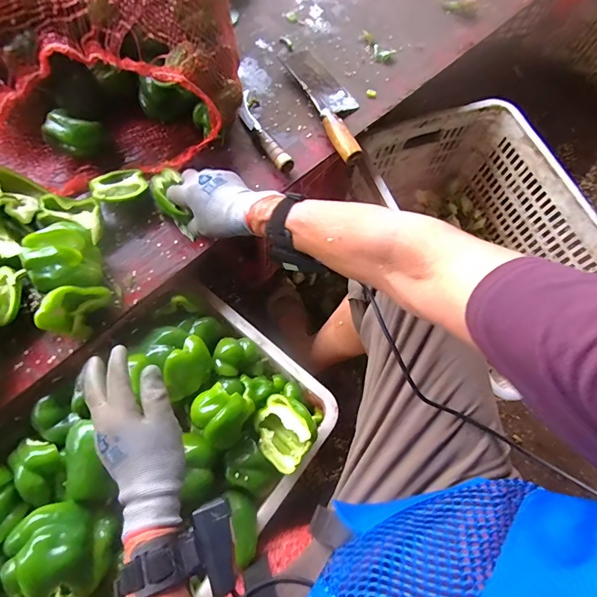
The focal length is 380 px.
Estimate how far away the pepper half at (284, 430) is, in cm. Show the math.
Edges: (283, 394), (283, 475)
Actual span: about 10.2 cm
Apparent span = 475 - 394 = 81 px
Depth = focal length * actual span / apparent span = 380 * 10.2 / 81 = 47.9 cm
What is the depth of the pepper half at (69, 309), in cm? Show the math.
Edges: (41, 301), (113, 302)
Actual span: about 8.9 cm
Apparent span = sqrt((113 - 41)^2 + (302 - 301)^2) = 72 px
Depth = focal length * actual span / apparent span = 380 * 8.9 / 72 = 47.0 cm
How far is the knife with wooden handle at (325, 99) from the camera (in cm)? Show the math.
Edges: (295, 50), (359, 154)
Actual span: about 20.3 cm
Apparent span = sqrt((359 - 295)^2 + (154 - 50)^2) = 122 px
Depth = focal length * actual span / apparent span = 380 * 20.3 / 122 = 63.2 cm
